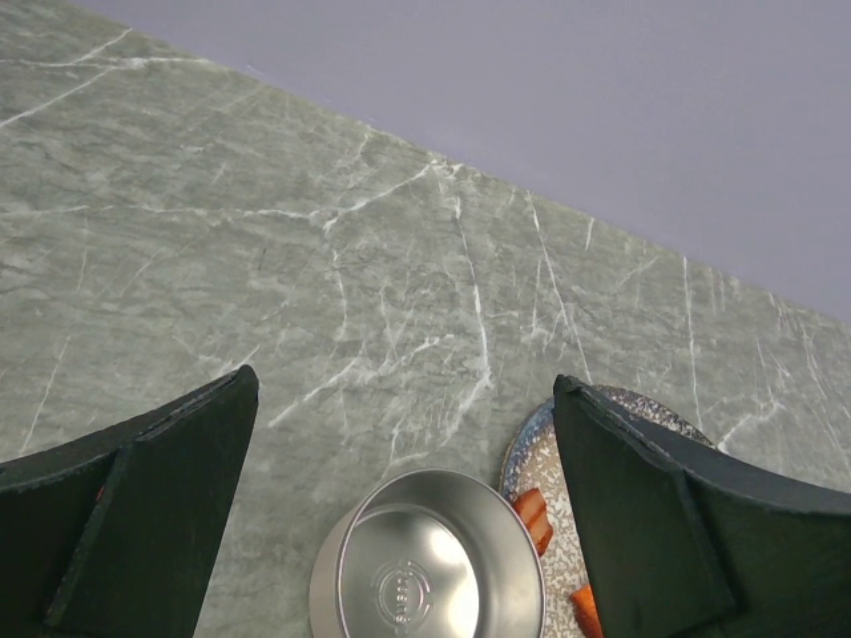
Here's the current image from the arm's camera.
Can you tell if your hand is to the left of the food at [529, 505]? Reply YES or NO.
YES
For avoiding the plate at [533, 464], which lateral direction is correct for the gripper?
left
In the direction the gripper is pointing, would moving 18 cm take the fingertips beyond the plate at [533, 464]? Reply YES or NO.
YES
